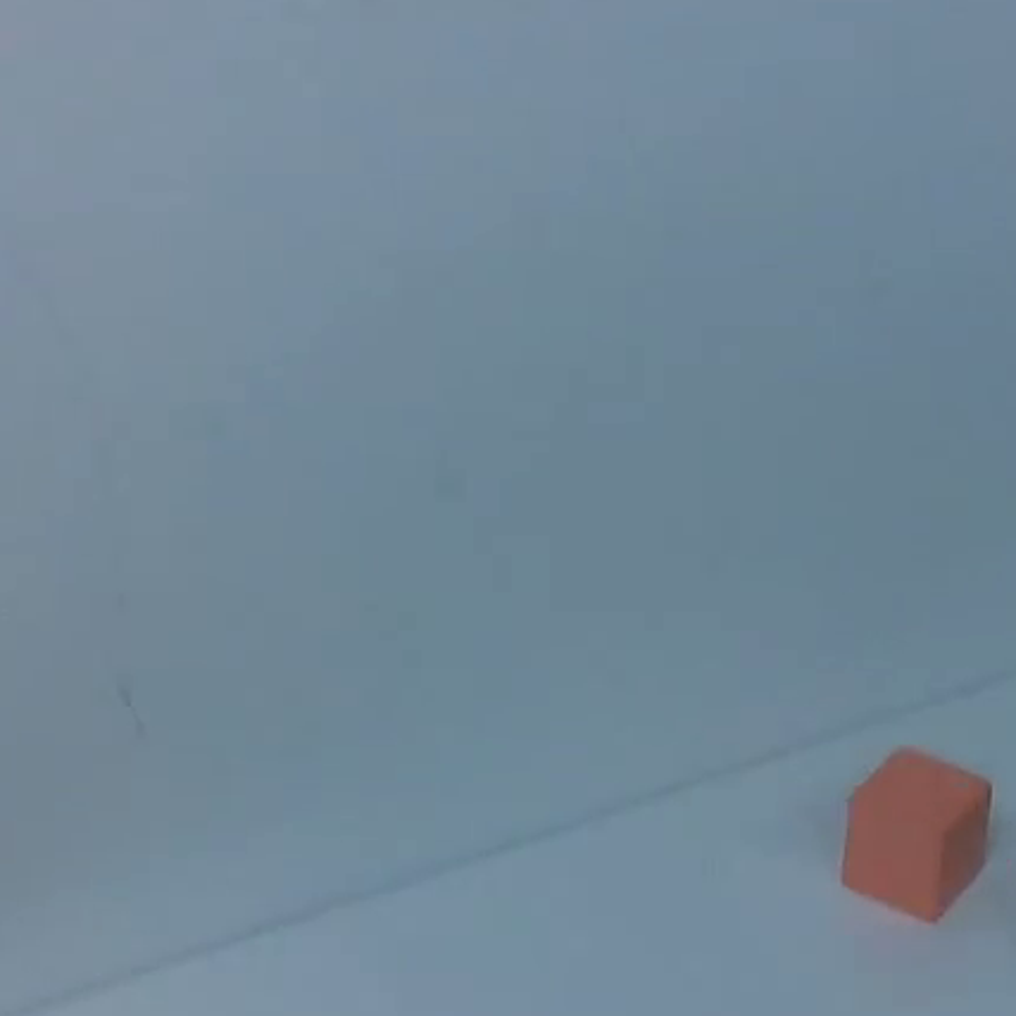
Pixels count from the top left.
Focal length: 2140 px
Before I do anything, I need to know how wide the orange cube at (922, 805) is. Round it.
5 cm
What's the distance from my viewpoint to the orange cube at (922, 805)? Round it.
67 cm
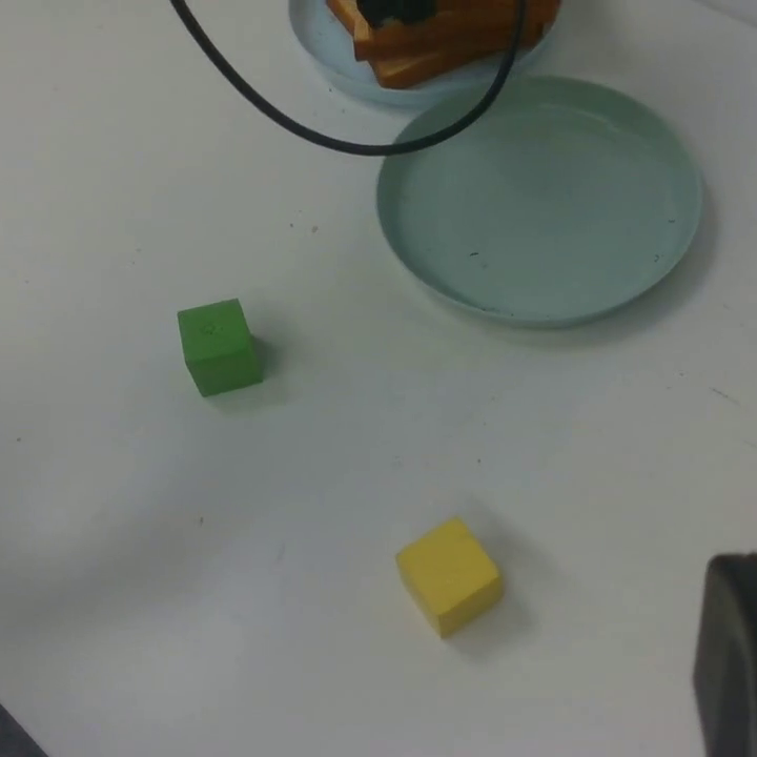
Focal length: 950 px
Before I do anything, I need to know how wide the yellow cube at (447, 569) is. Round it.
4 cm
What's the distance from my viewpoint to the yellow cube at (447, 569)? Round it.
43 cm
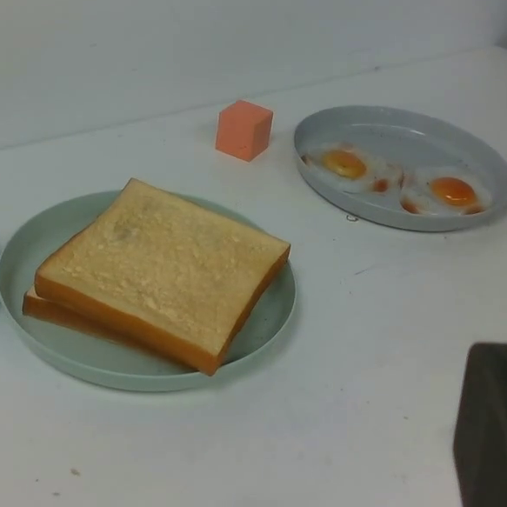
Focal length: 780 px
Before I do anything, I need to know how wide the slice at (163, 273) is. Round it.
11 cm
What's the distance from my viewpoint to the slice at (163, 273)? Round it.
45 cm
